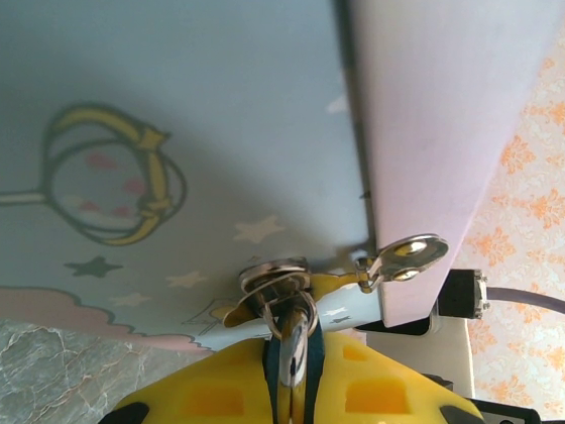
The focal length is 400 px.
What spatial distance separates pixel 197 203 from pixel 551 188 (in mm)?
669

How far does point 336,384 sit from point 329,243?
0.083ft

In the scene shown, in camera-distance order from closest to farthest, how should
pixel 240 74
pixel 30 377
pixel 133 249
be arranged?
pixel 240 74, pixel 133 249, pixel 30 377

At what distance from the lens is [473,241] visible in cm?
61.4

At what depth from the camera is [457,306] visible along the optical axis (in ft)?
0.588

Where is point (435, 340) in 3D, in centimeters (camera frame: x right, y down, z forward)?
(7.0, 5.9, 17.9)

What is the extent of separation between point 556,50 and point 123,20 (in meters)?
0.730

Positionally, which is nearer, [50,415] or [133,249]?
[133,249]

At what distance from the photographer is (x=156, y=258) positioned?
0.061 m

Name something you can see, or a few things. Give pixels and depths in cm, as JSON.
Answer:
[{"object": "dark blue-green padlock", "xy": [294, 368], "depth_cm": 6.1}]

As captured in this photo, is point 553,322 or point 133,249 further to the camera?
point 553,322

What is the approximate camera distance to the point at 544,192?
0.582 m

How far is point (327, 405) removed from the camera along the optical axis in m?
0.063

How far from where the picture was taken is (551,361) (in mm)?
571

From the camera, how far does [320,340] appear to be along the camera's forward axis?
79mm

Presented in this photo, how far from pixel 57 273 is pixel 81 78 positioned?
35mm

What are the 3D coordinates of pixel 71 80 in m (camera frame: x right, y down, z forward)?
(-0.019, -0.012, 0.036)

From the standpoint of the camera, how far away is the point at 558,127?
1.899 feet
